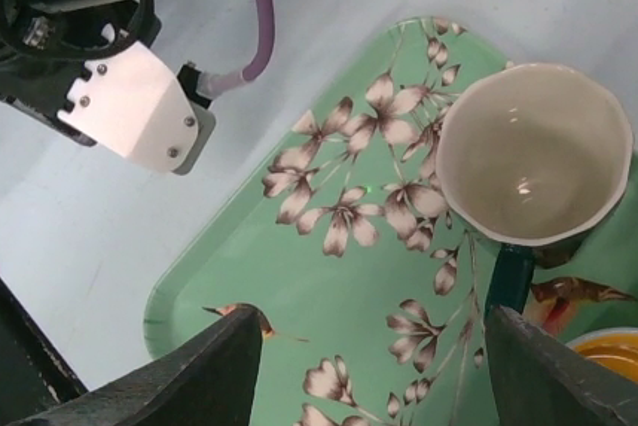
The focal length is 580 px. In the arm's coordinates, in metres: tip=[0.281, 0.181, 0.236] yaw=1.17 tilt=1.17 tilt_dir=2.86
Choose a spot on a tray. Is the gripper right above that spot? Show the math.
Tray: at (338, 239)
Where the gripper would land: (477, 371)
Offset right in the image ≈ -0.089 m
Offset up in the image ≈ 0.089 m
Image right, in the arm's axes = (cos(yaw), sin(yaw)) = (cos(1.17), sin(1.17)) = (0.390, 0.921)
Image up, in the arm's axes = (-sin(yaw), cos(yaw)) = (-0.921, 0.390)
Move = offset right × image right + offset up × image up = -0.089 × (0.390, 0.921) + 0.089 × (-0.921, 0.390) = (-0.117, -0.047) m
Goal = tip + move = (0.281, 0.181) + (-0.117, -0.047) = (0.164, 0.134) m
Length of the move = √((-0.117)² + (-0.047)²) = 0.126 m
Lined up (within 0.02 m)? 0.126 ≥ 0.02, so no
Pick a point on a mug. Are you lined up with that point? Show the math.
Mug: at (537, 139)
Where the gripper would land: (477, 371)
Offset right in the image ≈ 0.046 m
Offset up in the image ≈ 0.118 m
Image right, in the arm's axes = (cos(yaw), sin(yaw)) = (cos(1.17), sin(1.17)) = (0.390, 0.921)
Image up, in the arm's axes = (-sin(yaw), cos(yaw)) = (-0.921, 0.390)
Move = offset right × image right + offset up × image up = 0.046 × (0.390, 0.921) + 0.118 × (-0.921, 0.390) = (-0.091, 0.088) m
Goal = tip + move = (0.281, 0.181) + (-0.091, 0.088) = (0.190, 0.269) m
Length of the move = √((-0.091)² + 0.088²) = 0.127 m
Lined up (within 0.02 m)? 0.127 ≥ 0.02, so no
